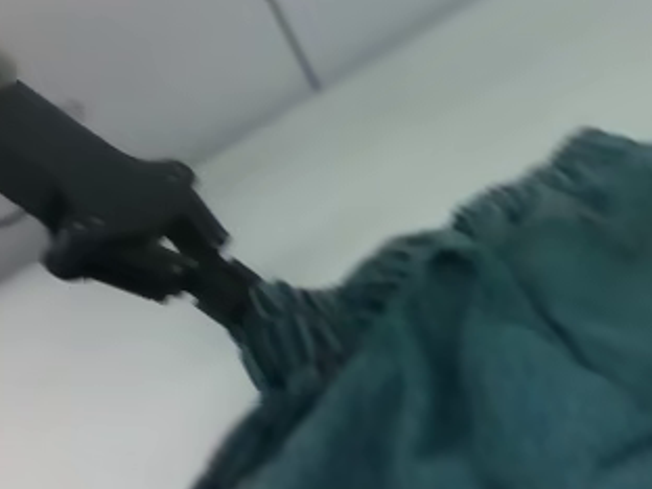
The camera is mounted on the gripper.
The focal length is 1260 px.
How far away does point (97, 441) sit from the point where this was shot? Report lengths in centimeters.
Approximately 65.0 centimeters.
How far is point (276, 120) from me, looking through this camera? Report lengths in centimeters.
Approximately 94.0 centimeters.
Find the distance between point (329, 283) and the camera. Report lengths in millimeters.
Approximately 673 millimeters.
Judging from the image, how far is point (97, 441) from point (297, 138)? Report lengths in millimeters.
Approximately 306 millimeters.
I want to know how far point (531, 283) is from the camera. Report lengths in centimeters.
Approximately 50.2 centimeters.
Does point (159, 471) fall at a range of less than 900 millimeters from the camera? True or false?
True.
